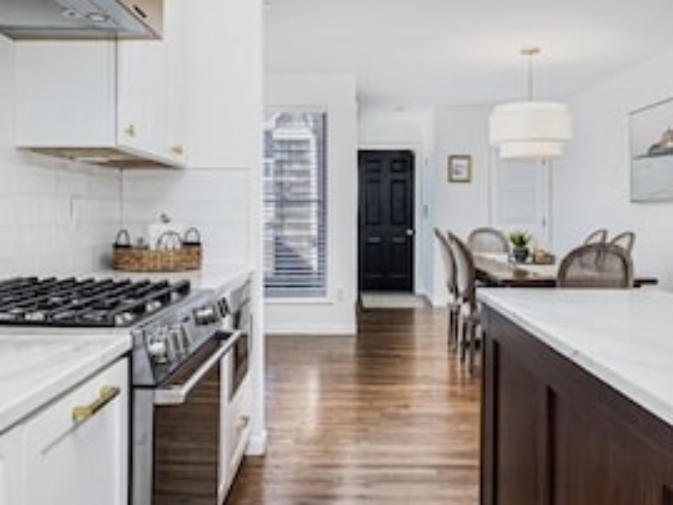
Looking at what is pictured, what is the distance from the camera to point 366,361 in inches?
227

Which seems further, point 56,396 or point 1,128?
point 1,128

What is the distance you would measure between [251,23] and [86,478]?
271 centimetres

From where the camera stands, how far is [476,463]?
3.34 metres

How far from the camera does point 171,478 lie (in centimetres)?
173

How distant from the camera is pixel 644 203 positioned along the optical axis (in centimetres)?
664

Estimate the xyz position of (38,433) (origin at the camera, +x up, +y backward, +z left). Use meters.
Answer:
(-0.27, -1.12, 0.45)

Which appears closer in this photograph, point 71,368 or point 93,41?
point 71,368

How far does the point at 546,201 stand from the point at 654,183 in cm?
277

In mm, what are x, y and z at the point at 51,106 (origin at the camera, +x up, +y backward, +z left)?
(481, -2395, 931)

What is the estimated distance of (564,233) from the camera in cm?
873

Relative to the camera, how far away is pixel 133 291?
2117mm

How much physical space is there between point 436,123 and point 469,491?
6.82 m

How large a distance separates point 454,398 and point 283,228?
11.1 ft

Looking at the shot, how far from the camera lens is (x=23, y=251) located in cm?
242

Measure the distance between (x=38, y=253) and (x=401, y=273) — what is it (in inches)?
347

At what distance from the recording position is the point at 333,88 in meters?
7.18

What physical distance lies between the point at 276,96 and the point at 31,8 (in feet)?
17.2

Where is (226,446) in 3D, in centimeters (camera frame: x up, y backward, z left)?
(-67, -254, 38)

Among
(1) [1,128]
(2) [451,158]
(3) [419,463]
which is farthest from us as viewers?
(2) [451,158]

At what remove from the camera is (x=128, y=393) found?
60.1 inches

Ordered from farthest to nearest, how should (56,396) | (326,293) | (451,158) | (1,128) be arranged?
(451,158)
(326,293)
(1,128)
(56,396)
